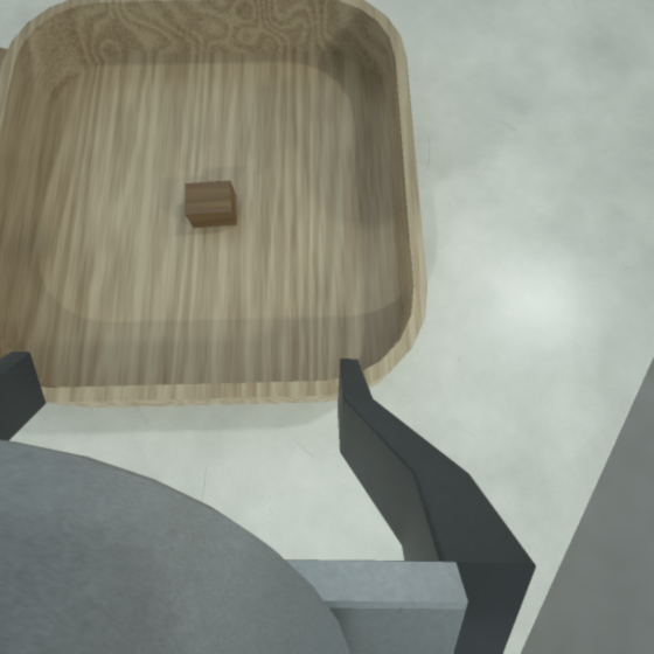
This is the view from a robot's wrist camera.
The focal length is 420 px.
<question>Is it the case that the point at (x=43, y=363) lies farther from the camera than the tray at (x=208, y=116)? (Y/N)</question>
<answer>N.</answer>
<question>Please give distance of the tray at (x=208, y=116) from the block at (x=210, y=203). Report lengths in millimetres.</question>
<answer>78 millimeters.</answer>
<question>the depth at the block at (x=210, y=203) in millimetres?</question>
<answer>241 millimeters.</answer>
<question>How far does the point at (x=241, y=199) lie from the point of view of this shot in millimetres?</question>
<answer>261 millimeters.</answer>
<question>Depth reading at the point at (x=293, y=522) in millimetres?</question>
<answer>218 millimeters.</answer>
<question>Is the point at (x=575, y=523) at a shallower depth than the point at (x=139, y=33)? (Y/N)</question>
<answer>Y.</answer>
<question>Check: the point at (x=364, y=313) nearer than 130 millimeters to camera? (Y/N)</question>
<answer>N.</answer>
